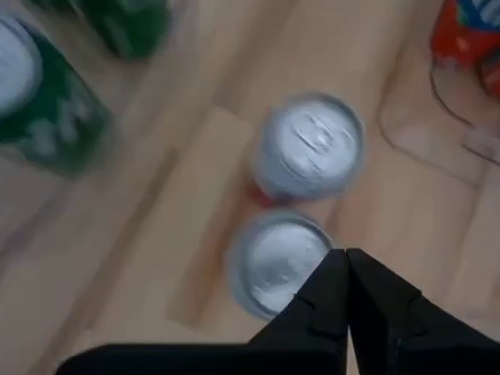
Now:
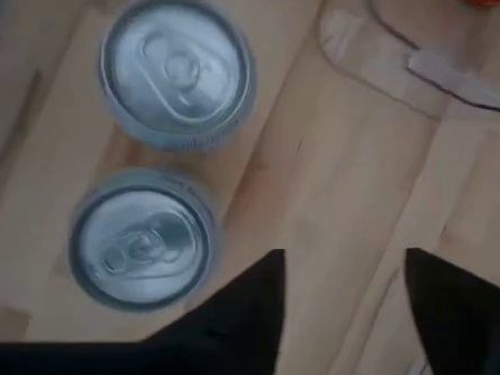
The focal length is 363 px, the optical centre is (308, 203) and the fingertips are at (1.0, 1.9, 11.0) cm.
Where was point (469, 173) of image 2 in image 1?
out of view
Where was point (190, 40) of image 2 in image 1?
[327, 122]
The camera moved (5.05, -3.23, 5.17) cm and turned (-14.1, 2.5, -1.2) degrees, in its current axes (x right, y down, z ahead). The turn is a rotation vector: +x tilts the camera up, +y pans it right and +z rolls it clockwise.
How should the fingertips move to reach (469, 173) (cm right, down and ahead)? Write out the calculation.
Same point in image 1: out of view, so can't triangulate
Depth ≈ 33.2 cm
Right of the camera = (x - centre x) · depth / focal length = (469 - 308) · 33.2 / 363 = 14.7 cm
Down from the camera = (y - centre y) · depth / focal length = (173 - 203) · 33.2 / 363 = -2.7 cm
From the fingertips = (right, down, depth) - fingertips = (14.7, -2.7, 33.2) - (1.0, 1.9, 11.0) = (13.7, -4.6, 22.2) cm
Would closing now pinch that exact spot? no
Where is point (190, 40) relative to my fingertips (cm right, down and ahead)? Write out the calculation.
Same point in image 1: (327, 122)
Lens distortion: small
Without the rotation = (327, 122) rotated by (14.1, -2.5, 1.2) degrees = (315, 21)
Shift in x = 315 - 190 = 125 px
Pixels from centre = 315 - 308 = 7 px
Depth = (focal length · move right - pixels from centre · move ahead) / shift = (363 · 5.05 - 7 · 5.17) / 125 = (1833.15 - 36.19) / 125 = 1796.96 / 125 = 14.4 cm
Right of the camera = (x - centre x) · depth / focal length = (190 - 308) · 14.4 / 363 = -4.7 cm
Down from the camera = (y - centre y) · depth / focal length = (40 - 203) · 14.4 / 363 = -6.5 cm
From the fingertips = (right, down, depth) - fingertips = (-4.7, -6.5, 14.4) - (1.0, 1.9, 11.0) = (-5.7, -8.4, 3.4) cm
Would closing now pinch that exact spot? no
